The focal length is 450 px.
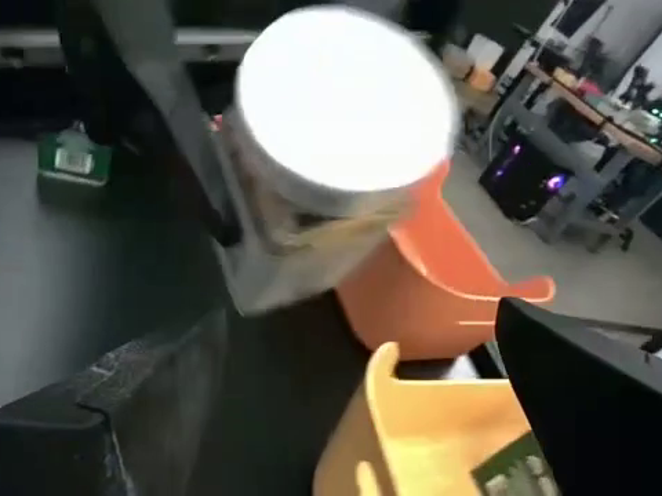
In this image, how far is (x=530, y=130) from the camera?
132.94 inches

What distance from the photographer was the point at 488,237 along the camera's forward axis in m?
2.935

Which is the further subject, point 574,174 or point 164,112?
point 574,174

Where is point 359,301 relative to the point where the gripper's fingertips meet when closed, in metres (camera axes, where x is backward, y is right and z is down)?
(-0.324, 0.017, 0.033)

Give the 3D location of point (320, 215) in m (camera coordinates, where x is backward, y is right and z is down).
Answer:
(-0.099, -0.002, -0.007)

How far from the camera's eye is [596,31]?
12.585 ft

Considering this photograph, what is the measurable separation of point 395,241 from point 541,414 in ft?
0.956

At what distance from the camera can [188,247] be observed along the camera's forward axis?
0.434 m

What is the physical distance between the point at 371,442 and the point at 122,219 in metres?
0.316

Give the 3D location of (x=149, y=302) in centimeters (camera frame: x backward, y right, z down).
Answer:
(-36.8, -14.9, 4.5)

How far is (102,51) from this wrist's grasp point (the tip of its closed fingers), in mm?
112

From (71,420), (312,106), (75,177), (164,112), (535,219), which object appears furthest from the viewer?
(535,219)

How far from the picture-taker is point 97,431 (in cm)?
5.6

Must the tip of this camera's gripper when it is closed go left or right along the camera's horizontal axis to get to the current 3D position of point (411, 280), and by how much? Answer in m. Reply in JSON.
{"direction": "right", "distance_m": 0.055}

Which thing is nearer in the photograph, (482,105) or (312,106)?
(312,106)

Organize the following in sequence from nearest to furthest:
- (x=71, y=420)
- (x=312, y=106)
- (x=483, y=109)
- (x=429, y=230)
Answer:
(x=71, y=420) → (x=312, y=106) → (x=429, y=230) → (x=483, y=109)

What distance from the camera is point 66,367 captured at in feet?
0.986

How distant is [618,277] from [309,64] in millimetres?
3981

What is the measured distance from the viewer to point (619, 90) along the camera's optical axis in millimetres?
3323

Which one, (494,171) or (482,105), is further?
(482,105)

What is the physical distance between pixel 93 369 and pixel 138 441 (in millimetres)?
14

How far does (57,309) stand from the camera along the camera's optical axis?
32.7 cm

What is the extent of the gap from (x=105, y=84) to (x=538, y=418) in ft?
0.500

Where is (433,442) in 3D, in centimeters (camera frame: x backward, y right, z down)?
(-38.1, 8.7, 16.5)

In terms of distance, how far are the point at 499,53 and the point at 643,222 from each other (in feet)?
7.562

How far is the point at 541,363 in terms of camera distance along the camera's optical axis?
0.089 metres

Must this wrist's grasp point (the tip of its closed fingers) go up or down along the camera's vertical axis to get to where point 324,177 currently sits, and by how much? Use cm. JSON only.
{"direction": "up", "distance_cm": 3.1}
